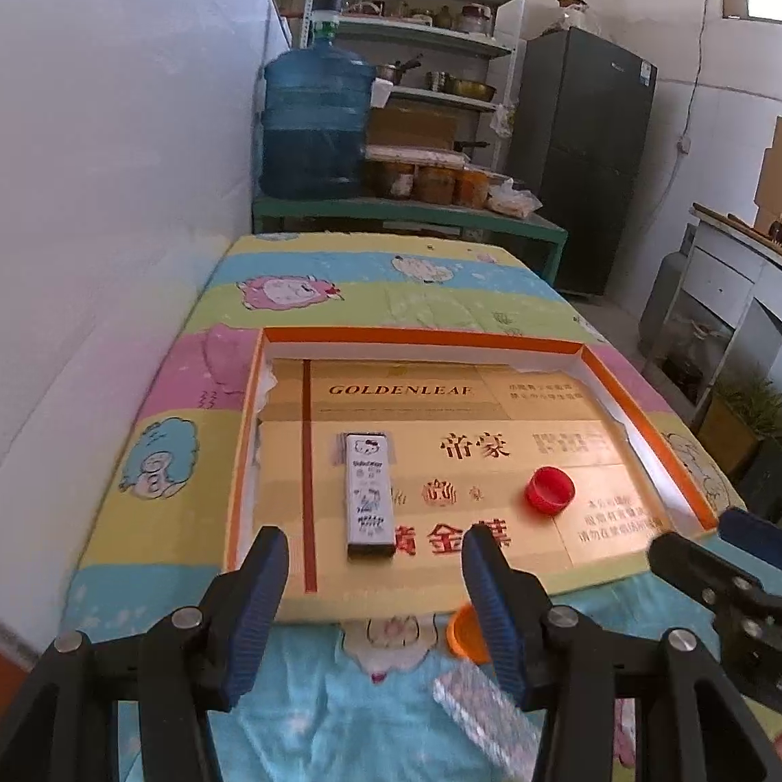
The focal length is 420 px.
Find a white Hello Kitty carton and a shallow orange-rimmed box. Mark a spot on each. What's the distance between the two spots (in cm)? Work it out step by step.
White Hello Kitty carton: pixel (368, 493), depth: about 22.9 cm
Shallow orange-rimmed box: pixel (424, 342), depth: about 35.1 cm
Gap in the image plane: about 11.6 cm
Depth gap = 35.1 - 22.9 = 12.2 cm
Distance = sqrt(gap in the image plane^2 + depth gap^2) = sqrt(11.6^2 + 12.2^2) = 16.8 cm
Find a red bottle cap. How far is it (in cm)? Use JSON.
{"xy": [549, 490], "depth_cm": 25.5}
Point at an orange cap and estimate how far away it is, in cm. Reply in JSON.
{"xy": [464, 634], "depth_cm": 17.7}
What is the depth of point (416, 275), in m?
0.544
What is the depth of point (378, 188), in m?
0.945
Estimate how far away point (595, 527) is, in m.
0.241
